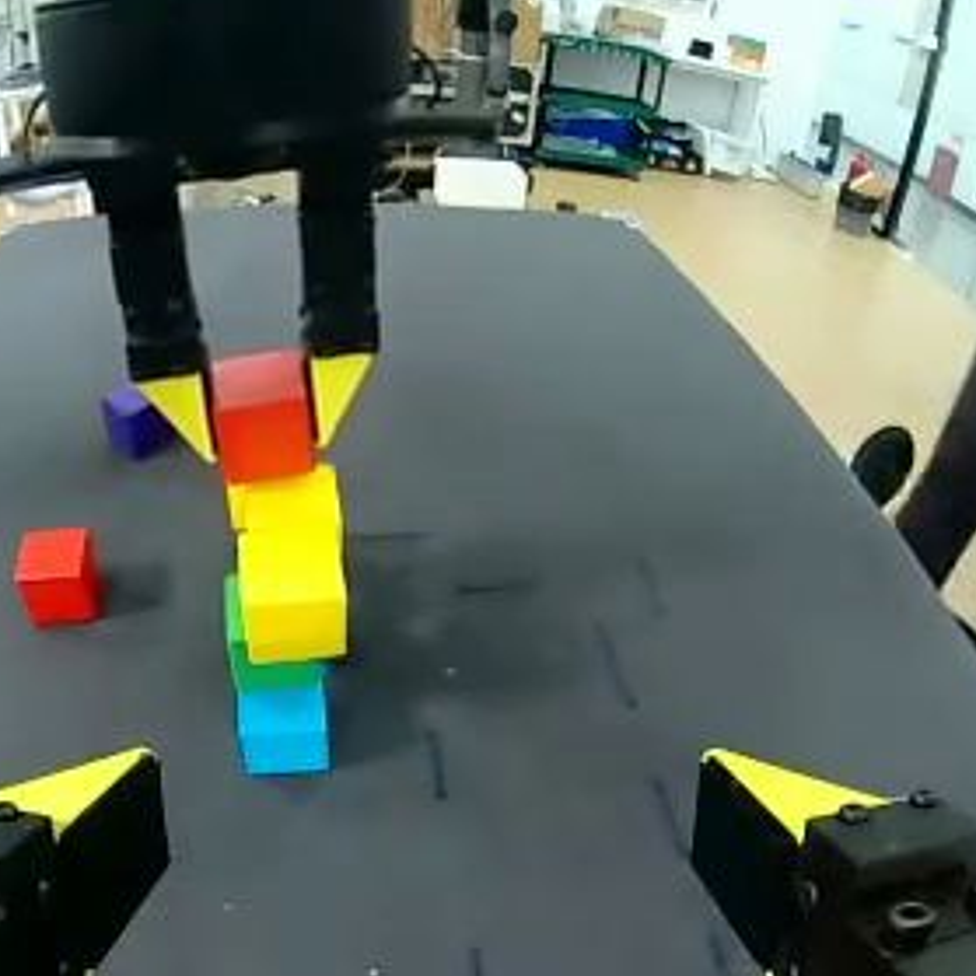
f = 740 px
<question>To grasp the yellow cube at [288, 571], what opening width is needed?</question>
<answer>Approximately 29 mm.</answer>
<question>Which object has the greater depth, the yellow cube at [288, 571] or the red cube at [57, 571]?</question>
<answer>The red cube.</answer>
